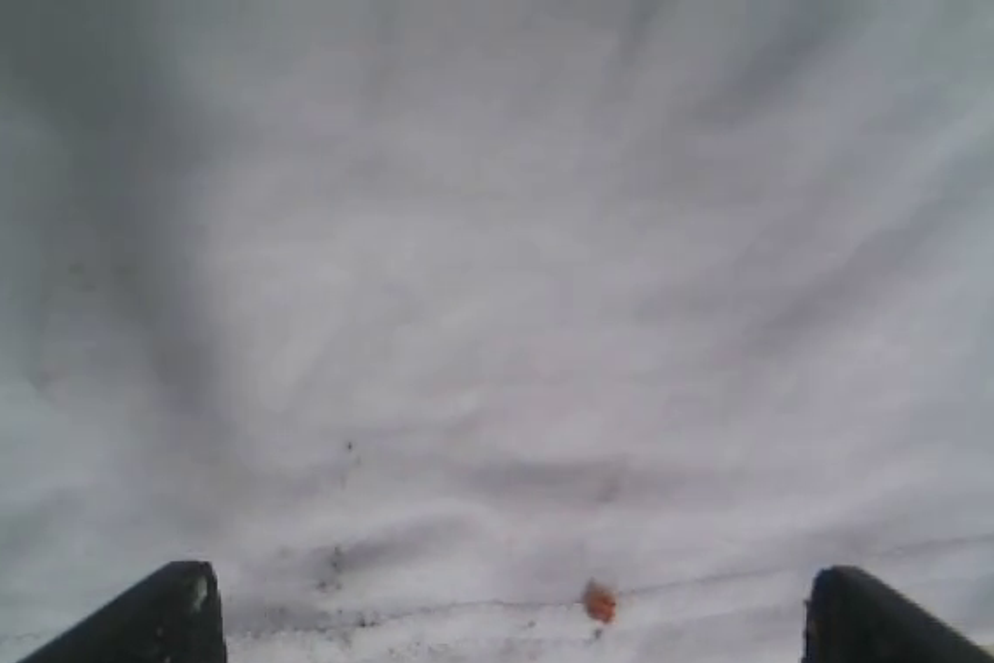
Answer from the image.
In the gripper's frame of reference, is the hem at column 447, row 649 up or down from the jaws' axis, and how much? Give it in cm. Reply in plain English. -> The up/down move of the end effector in its own frame that lines it up with the hem at column 447, row 649 is 2.7 centimeters down.
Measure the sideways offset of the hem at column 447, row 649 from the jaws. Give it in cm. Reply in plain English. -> Relative to the jaws, the side-to-side position of the hem at column 447, row 649 is 1.1 centimeters to the left.
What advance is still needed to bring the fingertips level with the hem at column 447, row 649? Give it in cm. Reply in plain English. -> The approach depth from the fingertips to the hem at column 447, row 649 is about 2.7 centimeters.
